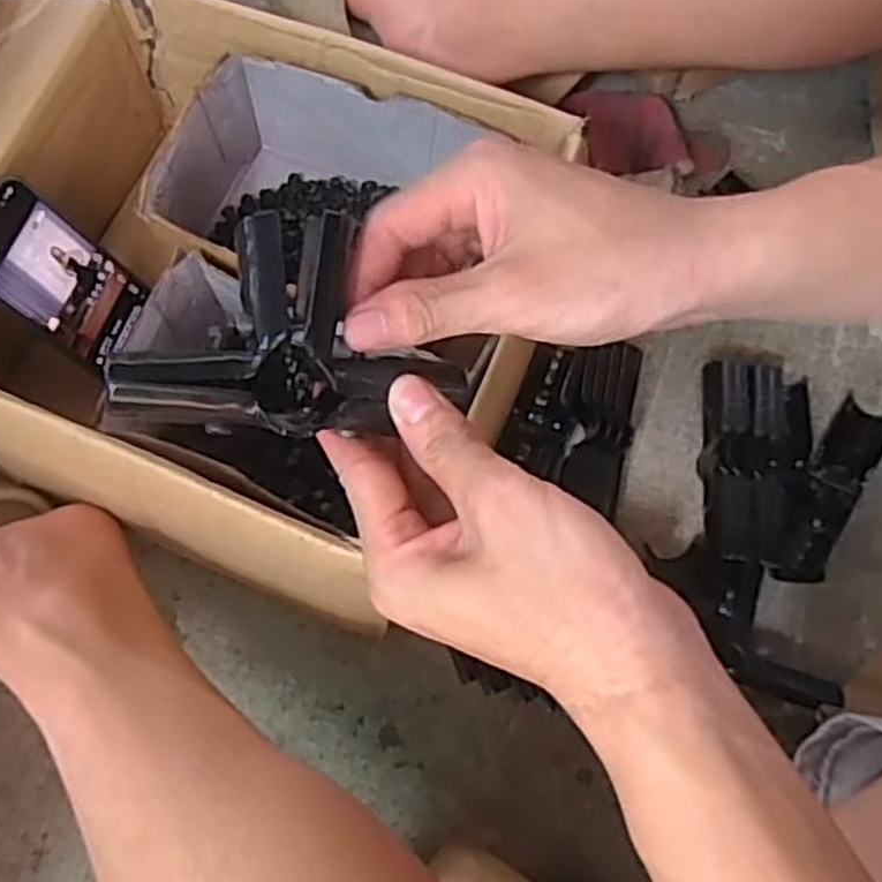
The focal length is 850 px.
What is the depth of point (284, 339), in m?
0.292
